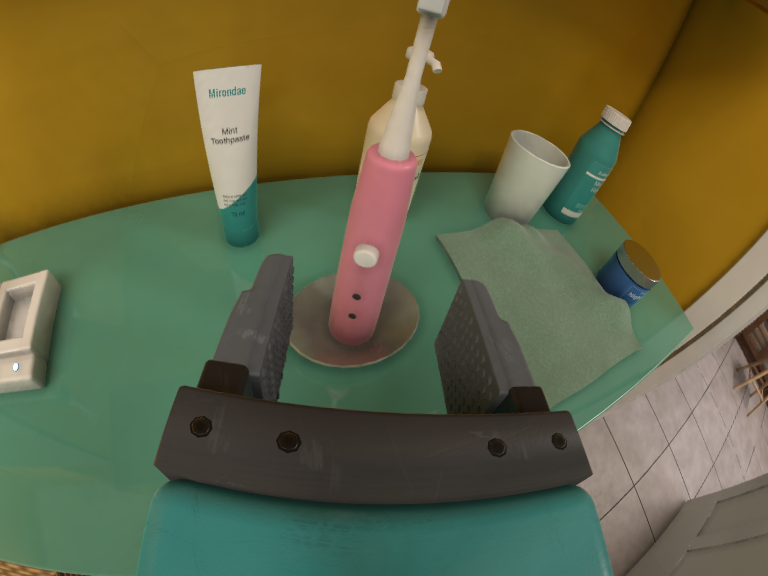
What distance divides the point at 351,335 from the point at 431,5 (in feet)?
0.636

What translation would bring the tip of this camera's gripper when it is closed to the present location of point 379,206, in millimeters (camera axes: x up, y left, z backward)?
(42, -3, -10)

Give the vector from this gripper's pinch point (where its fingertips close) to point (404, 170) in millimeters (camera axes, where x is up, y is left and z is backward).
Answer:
(55, -13, 2)

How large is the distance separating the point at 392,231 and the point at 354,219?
0.062 feet

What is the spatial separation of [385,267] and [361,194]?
4.6cm

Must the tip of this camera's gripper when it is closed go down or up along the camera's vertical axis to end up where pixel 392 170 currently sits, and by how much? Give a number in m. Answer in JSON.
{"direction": "up", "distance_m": 0.054}

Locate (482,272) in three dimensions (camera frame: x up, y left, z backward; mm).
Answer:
(15, -94, -308)

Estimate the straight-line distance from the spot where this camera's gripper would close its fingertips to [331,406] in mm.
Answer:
111

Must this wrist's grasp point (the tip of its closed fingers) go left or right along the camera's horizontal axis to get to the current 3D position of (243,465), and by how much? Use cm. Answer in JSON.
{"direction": "left", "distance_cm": 2.1}

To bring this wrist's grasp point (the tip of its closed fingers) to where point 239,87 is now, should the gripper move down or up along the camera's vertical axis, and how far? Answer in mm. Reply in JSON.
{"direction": "up", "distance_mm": 137}

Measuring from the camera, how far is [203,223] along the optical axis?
0.282 metres

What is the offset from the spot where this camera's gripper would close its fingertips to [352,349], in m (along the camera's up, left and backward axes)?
(-0.037, 0.018, -0.103)

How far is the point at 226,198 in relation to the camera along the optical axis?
0.231 m

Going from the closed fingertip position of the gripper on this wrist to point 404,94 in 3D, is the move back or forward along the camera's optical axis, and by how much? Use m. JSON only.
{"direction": "back", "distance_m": 0.022}

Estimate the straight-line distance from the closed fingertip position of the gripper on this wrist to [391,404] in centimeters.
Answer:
11.5

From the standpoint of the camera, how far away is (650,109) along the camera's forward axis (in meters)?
0.400

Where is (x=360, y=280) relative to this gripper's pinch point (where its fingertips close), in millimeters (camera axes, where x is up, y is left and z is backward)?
(11, 8, -48)

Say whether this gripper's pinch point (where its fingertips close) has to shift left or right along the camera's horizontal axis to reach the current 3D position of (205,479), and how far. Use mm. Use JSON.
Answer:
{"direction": "left", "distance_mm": 27}

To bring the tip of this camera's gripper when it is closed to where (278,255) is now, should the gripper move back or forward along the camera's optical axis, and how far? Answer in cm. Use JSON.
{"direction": "back", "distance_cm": 2.0}

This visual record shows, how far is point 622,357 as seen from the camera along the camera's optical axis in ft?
0.917
